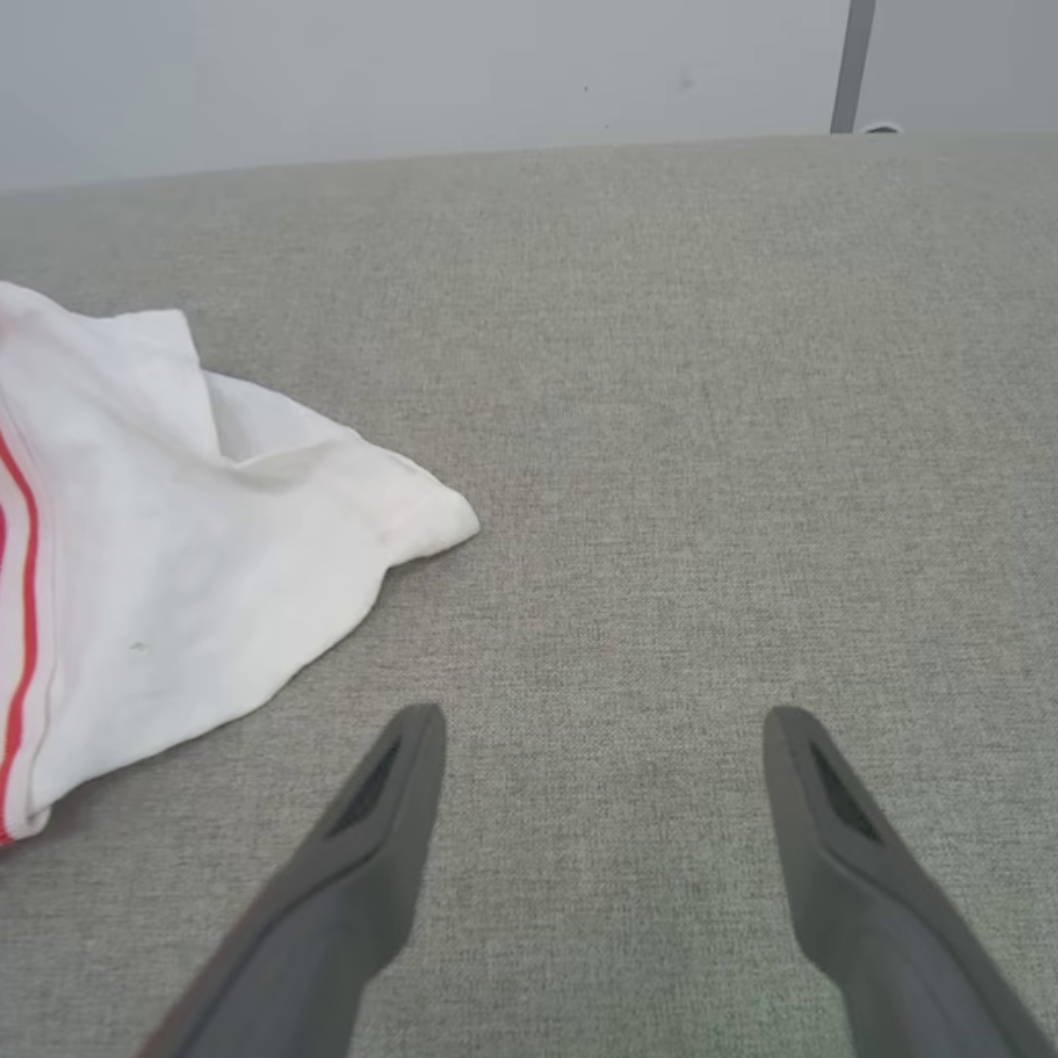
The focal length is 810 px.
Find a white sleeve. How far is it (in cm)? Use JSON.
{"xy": [228, 517], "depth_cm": 20.7}
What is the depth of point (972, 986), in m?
0.068
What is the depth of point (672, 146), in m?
0.366
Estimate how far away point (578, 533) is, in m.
0.221
